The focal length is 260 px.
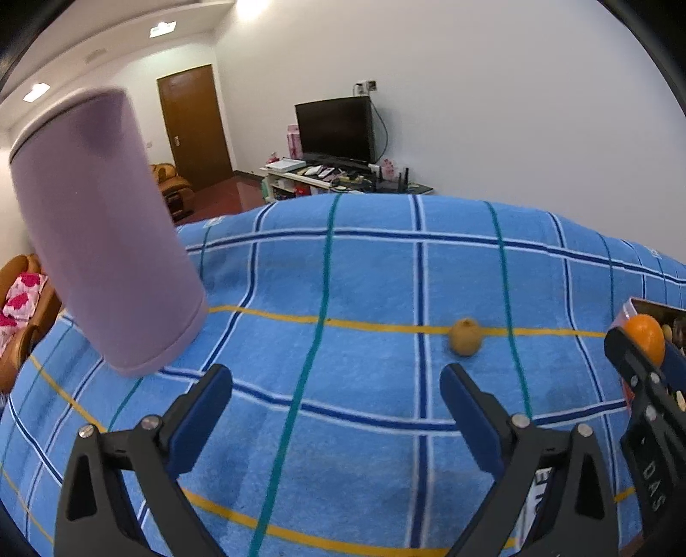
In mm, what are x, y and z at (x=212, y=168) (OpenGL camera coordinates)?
(-1913, 1955, -3444)

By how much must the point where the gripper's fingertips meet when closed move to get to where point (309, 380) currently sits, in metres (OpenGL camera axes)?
(-0.017, -0.023, -0.038)

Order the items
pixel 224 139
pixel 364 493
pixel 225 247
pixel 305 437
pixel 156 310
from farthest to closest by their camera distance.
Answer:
pixel 224 139 → pixel 225 247 → pixel 156 310 → pixel 305 437 → pixel 364 493

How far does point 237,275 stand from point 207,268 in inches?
1.93

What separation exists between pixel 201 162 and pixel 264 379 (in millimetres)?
4239

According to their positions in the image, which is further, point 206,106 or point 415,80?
point 206,106

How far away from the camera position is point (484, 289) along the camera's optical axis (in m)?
0.193

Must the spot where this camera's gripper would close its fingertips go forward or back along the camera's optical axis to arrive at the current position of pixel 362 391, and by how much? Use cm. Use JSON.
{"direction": "forward", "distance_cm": 3.0}

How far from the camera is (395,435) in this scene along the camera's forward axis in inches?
5.32

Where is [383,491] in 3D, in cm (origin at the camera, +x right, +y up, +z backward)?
(2.6, -10.5, -10.9)

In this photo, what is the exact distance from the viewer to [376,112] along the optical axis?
134.5cm

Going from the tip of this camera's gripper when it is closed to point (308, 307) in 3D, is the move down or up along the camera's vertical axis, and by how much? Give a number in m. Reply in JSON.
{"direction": "up", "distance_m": 0.023}

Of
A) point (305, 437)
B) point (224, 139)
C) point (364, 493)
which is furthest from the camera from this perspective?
point (224, 139)

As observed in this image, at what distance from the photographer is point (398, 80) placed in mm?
1099

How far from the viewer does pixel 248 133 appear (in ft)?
9.148

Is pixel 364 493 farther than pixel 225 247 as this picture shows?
No

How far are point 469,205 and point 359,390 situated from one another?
0.197m

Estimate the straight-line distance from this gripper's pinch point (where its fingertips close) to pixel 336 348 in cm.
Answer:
6.0

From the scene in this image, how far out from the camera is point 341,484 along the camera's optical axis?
4.51 inches

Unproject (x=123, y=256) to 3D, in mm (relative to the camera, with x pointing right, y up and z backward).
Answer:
(-151, 27, -141)

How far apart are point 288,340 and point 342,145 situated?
1694mm

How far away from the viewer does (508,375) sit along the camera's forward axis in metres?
0.153

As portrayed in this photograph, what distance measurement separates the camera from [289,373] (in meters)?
0.172

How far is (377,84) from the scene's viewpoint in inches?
47.69

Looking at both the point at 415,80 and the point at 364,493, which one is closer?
the point at 364,493

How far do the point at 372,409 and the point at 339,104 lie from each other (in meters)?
1.744
